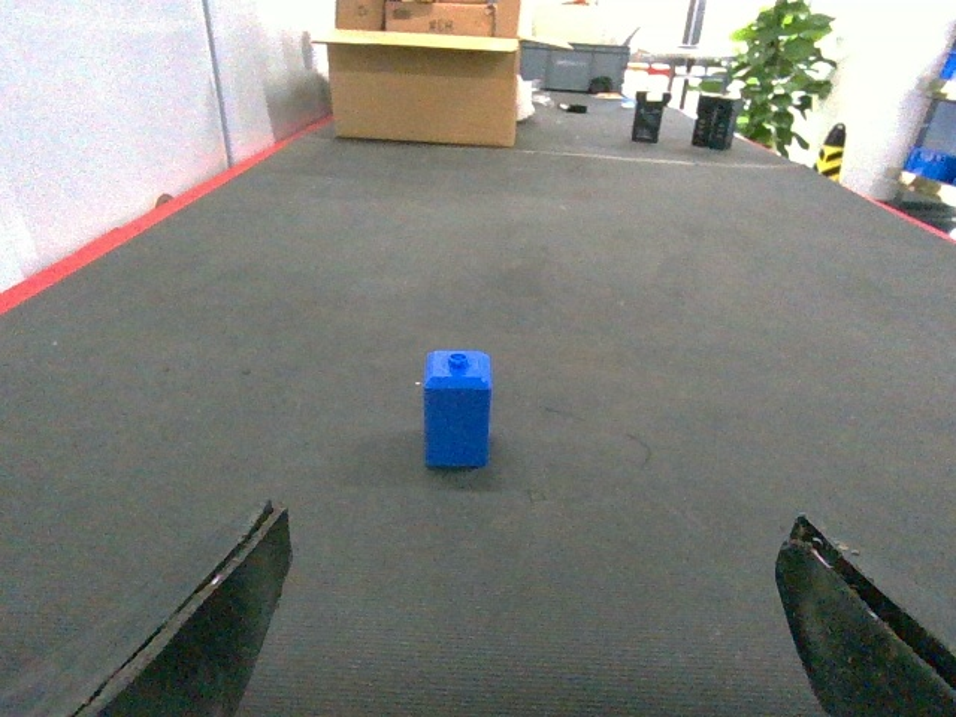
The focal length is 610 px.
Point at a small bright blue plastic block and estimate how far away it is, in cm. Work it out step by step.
Position in the image: (456, 374)
Edges: (457, 351), (457, 466)
Size in the image = 466 − 351 = 115 px
Actual size ≈ 8.2 cm
Distance from the camera = focal length × actual size / size in the image = 610 × 8.2 / 115 = 43.5 cm
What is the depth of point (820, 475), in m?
0.441
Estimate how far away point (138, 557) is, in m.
0.350
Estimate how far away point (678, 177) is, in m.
1.311
